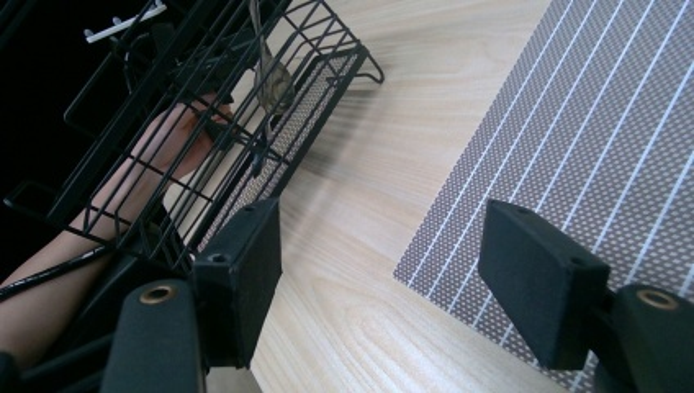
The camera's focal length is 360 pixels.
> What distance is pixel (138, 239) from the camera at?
Around 402 mm.
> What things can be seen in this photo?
A black wire rack, a patterned mat with white stripes, a light wood surface, a person's arm and black gripper jaws.
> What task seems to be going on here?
Handling something at a wire rack
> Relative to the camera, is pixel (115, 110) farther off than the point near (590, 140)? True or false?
True.
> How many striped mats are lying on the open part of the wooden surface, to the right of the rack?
One
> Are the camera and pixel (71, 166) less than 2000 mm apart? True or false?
True.
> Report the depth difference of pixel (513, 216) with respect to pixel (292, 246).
Around -169 mm.
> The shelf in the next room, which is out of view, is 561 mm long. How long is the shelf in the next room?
561 mm
